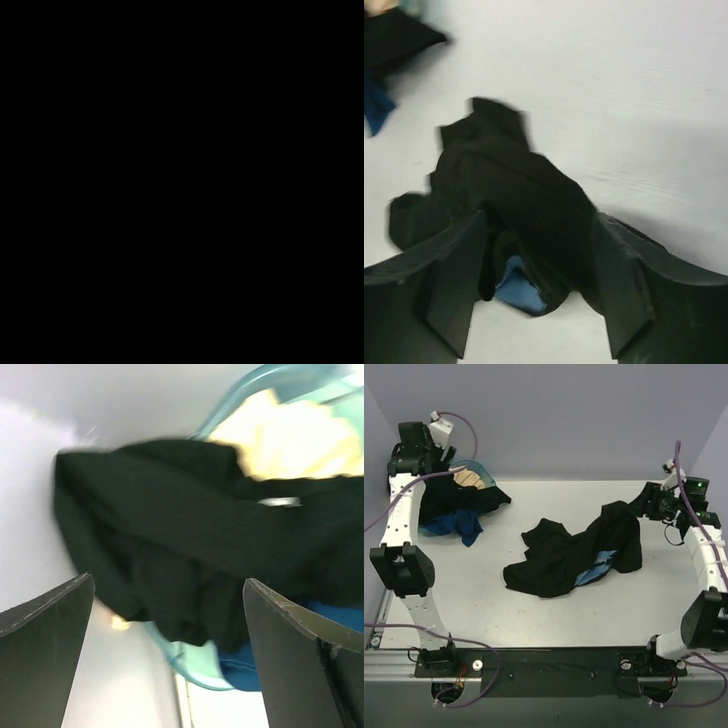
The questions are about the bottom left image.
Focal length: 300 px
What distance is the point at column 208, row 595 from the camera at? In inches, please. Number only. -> 12.5
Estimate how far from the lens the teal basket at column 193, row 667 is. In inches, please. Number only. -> 14.1
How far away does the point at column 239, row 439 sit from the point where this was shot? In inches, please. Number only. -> 13.7
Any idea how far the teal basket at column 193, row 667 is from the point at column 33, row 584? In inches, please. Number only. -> 8.2
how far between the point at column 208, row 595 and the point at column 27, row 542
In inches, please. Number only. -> 8.0
